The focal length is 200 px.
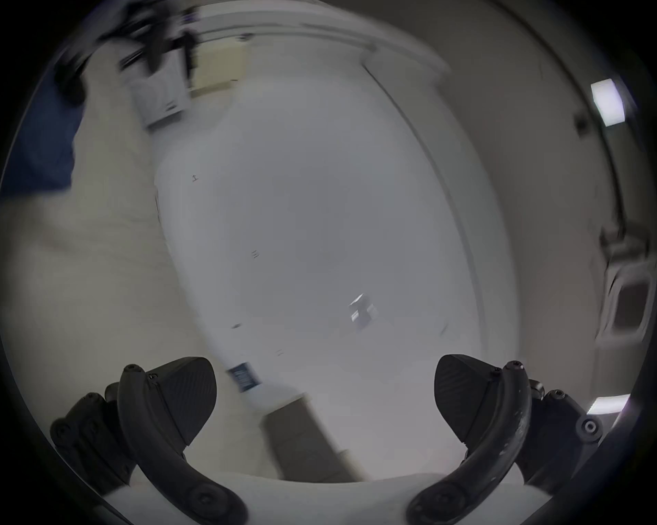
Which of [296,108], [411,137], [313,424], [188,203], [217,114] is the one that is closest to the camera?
[313,424]

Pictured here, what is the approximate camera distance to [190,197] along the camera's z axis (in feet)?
3.193

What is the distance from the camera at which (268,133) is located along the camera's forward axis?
120.5 centimetres

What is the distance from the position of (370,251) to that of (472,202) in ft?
5.026

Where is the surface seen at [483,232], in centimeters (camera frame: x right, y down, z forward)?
(184.0, -36.1, 181.8)

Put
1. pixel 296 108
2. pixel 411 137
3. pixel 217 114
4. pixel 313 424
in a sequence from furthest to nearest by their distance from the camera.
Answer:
pixel 411 137, pixel 296 108, pixel 217 114, pixel 313 424

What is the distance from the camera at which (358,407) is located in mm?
1263

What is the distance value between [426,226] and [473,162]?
109.3 cm

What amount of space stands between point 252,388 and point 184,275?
2.617 ft

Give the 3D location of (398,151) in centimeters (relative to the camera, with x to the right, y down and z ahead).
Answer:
(71.4, -113.8, 170.9)

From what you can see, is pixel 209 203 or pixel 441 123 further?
pixel 441 123

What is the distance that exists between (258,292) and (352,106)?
6.333ft

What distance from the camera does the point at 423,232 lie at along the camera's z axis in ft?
5.587

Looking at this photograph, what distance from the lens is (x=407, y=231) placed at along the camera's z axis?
161.5 centimetres

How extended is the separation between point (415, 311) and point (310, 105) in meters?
2.067

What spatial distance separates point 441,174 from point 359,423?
8.822ft

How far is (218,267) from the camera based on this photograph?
1013 mm

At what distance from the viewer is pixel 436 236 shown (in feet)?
5.859

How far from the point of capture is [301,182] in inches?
49.89

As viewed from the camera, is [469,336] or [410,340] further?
[469,336]

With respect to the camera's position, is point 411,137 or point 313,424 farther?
point 411,137

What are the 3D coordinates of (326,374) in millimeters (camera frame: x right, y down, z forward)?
(-14, 770, 1203)

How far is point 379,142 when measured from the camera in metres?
1.616
